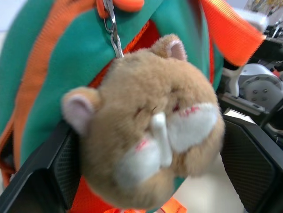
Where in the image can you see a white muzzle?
[162, 137]

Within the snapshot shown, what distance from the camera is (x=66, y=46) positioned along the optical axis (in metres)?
0.079

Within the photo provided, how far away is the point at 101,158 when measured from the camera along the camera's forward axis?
0.067 m

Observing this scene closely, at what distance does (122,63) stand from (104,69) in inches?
0.42

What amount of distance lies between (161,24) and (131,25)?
0.021 metres

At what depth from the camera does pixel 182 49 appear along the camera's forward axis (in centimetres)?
7.7

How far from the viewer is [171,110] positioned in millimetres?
71

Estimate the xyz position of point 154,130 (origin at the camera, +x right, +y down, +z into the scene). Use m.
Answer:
(0.005, 0.009, 0.068)

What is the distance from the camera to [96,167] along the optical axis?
67 millimetres

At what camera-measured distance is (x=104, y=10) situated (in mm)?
81

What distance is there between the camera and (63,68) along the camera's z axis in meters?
0.080

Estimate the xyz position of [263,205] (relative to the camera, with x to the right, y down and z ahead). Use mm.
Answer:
(44, 35, 62)

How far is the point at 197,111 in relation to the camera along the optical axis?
0.070 metres
